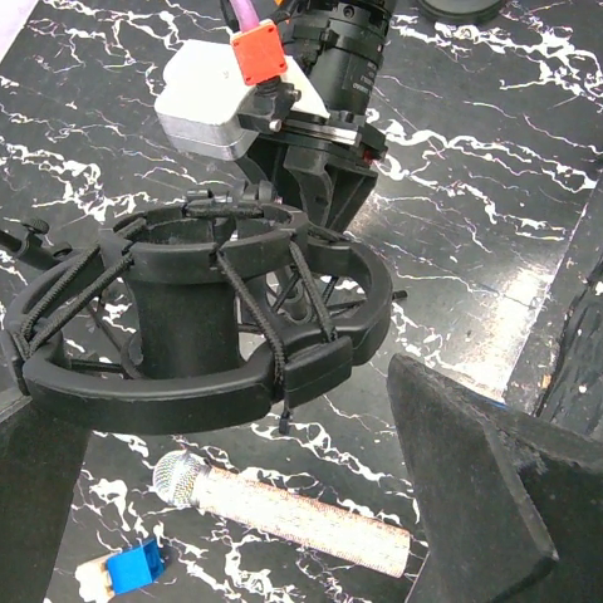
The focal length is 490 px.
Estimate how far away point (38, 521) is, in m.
0.11
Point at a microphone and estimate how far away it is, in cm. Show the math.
Location: (187, 483)
Opposite edges: (155, 469), (406, 560)
Apparent size = √((406 - 155)² + (560 - 469)²) = 267 px
Actual size ≈ 23.0 cm
Distance = focal length · actual size / apparent size = 490 · 23.0 / 267 = 42.2 cm
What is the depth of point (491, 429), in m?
0.09
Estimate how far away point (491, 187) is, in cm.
49.3
